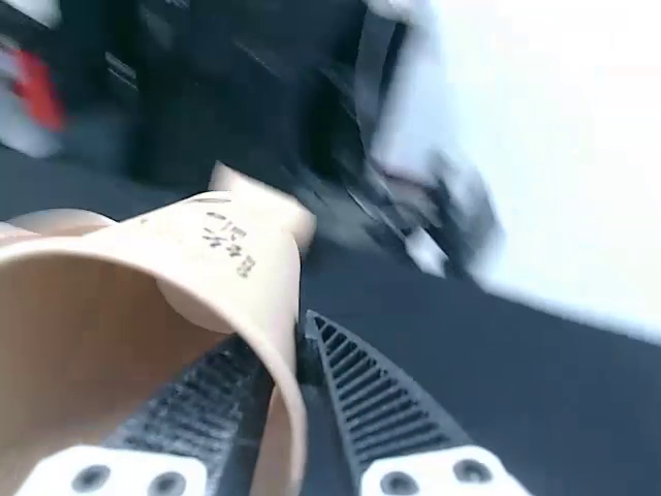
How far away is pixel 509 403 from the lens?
42.3 centimetres

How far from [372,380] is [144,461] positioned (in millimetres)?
46

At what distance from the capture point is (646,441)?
0.426 meters

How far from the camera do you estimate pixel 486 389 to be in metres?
0.428

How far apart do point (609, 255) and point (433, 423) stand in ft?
2.957

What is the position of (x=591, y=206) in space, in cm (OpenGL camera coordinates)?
(47.9, 6.5, -84.7)

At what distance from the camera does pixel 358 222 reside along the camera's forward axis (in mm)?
1317

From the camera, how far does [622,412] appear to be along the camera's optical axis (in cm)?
44.2

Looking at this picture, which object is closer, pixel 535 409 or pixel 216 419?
pixel 216 419

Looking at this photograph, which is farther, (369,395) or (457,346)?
(457,346)

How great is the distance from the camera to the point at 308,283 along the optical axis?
0.467 metres

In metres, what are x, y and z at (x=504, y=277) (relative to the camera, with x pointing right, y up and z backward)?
(0.397, -0.078, -1.040)

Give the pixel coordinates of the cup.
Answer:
(124, 300)

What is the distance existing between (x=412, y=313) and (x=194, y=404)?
39.6 cm

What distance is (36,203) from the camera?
1.544 ft

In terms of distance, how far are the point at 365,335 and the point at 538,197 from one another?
64.2 cm

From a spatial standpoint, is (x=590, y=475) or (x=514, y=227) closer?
(x=590, y=475)

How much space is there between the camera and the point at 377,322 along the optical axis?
45.1cm
